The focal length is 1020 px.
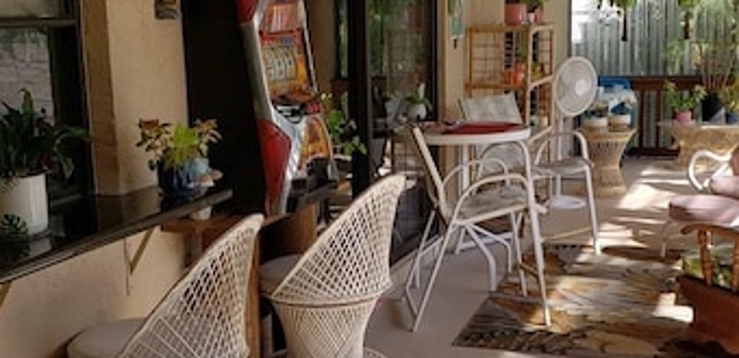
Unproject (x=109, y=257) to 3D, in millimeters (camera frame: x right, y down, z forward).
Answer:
(-801, 241, 3146)

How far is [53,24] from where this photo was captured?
300 centimetres

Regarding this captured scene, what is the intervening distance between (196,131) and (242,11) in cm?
49

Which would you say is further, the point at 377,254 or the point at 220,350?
the point at 377,254

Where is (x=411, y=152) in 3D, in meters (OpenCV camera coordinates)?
(0.23, -0.14, 5.66)

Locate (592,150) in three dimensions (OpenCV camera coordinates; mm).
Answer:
(1804, -228, 8304)

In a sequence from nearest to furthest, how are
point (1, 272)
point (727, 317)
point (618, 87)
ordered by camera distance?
point (1, 272), point (727, 317), point (618, 87)

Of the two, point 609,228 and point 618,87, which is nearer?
point 609,228

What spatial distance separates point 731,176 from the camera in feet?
20.0

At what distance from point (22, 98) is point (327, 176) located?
1329 mm

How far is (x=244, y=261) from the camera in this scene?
2.81 m

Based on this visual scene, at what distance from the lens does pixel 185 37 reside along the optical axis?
3.57 meters

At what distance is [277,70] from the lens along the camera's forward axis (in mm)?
3707

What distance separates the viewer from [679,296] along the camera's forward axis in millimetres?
5136

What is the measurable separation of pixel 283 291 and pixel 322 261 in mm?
181

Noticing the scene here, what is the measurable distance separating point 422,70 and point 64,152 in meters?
3.47

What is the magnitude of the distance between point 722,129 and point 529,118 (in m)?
1.89

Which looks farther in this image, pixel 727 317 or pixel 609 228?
pixel 609 228

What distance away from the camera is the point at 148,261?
11.2ft

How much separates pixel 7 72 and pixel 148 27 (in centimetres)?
61

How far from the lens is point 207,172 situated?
3263 mm

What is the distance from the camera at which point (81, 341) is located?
2.80 m

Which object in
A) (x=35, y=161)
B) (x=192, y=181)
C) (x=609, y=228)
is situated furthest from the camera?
(x=609, y=228)
